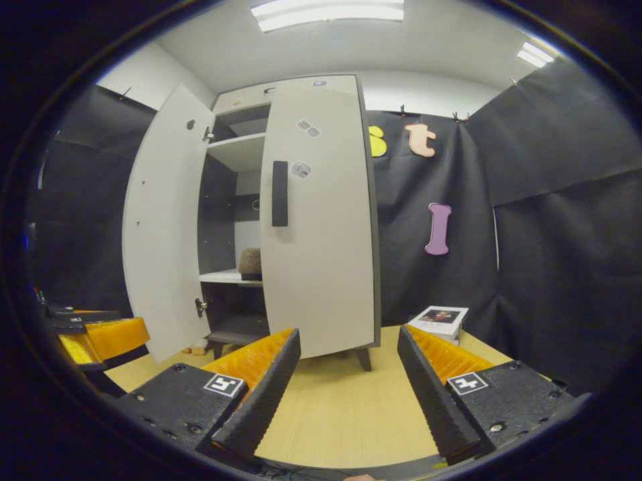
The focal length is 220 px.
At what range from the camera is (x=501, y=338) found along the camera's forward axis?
2.430 feet

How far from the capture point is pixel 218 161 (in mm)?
662

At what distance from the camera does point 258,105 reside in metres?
0.551

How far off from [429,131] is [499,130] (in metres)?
0.430

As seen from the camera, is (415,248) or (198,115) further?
(415,248)

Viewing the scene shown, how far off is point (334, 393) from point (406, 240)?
817 mm

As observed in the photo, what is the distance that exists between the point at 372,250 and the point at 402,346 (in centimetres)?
37.3

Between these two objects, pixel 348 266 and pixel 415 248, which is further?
pixel 415 248

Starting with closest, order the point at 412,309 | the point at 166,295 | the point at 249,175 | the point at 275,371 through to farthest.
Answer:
the point at 275,371 < the point at 166,295 < the point at 249,175 < the point at 412,309

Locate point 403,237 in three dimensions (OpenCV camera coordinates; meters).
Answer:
(0.396, -0.018, 0.973)

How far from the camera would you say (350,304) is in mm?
467

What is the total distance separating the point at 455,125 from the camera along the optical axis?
93.3 centimetres

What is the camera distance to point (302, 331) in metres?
0.427

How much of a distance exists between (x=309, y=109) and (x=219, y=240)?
0.554 m

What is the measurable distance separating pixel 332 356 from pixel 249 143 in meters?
0.800

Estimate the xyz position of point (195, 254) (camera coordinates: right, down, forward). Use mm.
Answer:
(-367, 42, 544)

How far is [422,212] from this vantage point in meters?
0.961

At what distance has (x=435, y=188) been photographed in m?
0.954

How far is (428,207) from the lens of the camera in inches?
37.67

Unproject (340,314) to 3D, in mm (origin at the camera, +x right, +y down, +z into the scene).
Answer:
(41, 190, 458)

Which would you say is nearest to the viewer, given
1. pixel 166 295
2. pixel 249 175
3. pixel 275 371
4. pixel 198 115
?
pixel 275 371

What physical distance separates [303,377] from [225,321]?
0.341m

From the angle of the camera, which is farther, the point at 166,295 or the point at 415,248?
the point at 415,248
